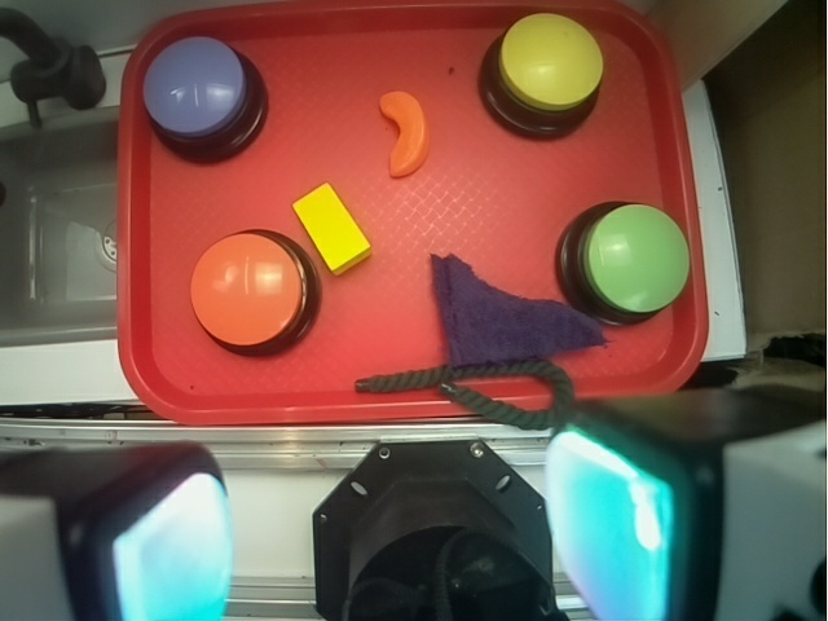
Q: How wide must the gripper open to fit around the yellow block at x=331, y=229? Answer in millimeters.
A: 32
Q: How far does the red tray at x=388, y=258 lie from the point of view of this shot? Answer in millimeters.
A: 306
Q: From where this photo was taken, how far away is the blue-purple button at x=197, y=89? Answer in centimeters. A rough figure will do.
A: 28
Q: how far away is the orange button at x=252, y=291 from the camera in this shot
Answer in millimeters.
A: 282
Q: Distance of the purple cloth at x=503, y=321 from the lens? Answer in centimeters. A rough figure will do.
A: 29
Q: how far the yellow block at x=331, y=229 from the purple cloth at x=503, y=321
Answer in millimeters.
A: 135
